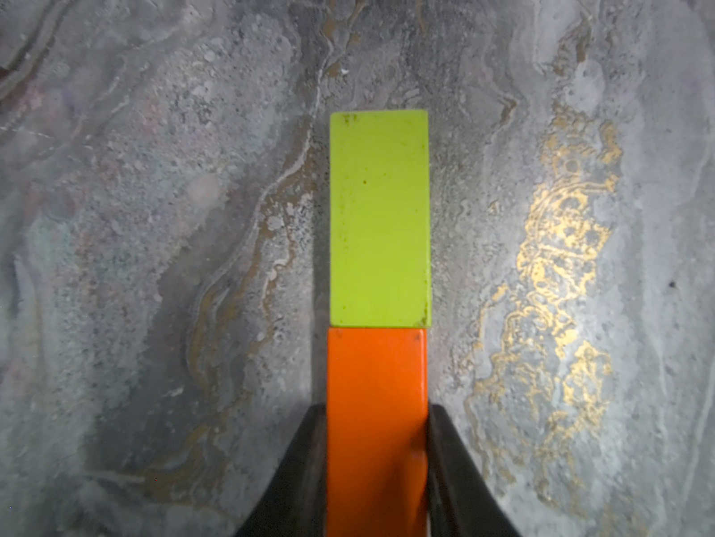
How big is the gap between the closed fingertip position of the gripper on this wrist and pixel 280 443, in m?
0.032

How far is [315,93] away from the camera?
9.7 centimetres

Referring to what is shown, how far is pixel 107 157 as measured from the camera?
0.106 meters

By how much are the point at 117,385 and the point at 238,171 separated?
0.251ft

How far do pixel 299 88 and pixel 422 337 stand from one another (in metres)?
0.083

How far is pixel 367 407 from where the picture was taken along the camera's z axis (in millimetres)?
82

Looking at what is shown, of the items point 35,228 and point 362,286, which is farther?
point 35,228

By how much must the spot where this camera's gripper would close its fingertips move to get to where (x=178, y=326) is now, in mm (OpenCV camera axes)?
(-65, -29, 6)

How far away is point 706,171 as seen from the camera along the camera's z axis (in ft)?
0.272

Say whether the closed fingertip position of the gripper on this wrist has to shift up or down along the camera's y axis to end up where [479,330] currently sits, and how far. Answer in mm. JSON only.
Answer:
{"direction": "up", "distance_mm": 28}

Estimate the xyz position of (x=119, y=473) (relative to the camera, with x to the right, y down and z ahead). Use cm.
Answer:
(-7.6, 6.2, 10.6)

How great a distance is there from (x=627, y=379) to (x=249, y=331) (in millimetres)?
118

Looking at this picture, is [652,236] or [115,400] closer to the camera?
[652,236]

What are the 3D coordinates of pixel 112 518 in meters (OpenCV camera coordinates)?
(-0.078, 0.075, 0.107)

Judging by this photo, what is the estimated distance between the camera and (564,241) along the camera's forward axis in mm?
88

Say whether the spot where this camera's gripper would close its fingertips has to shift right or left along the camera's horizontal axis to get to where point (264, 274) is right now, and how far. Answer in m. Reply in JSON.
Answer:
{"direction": "left", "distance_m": 0.037}

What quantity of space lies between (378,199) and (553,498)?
0.099 meters

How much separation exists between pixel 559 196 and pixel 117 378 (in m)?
0.152

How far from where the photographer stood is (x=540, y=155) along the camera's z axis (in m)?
0.089

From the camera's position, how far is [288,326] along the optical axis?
9.9cm

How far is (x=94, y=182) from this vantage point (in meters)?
0.107

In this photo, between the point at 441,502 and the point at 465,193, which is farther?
the point at 465,193

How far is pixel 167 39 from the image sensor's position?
10.3cm

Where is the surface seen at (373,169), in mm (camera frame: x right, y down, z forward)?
(5, -27, 85)

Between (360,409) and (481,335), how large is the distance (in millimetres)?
42
